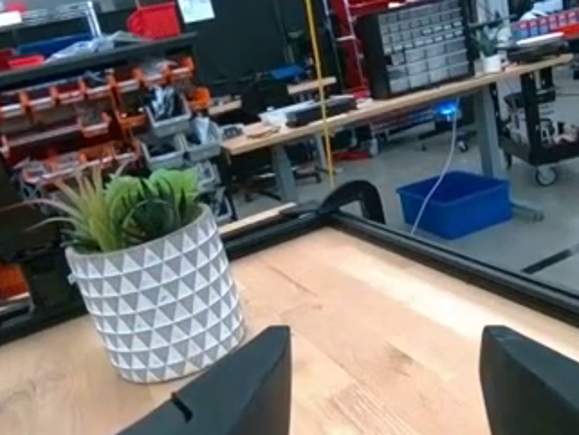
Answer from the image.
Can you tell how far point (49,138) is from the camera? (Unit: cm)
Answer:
about 209.6 cm
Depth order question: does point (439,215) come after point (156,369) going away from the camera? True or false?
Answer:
true
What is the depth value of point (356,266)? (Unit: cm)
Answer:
about 64.4 cm
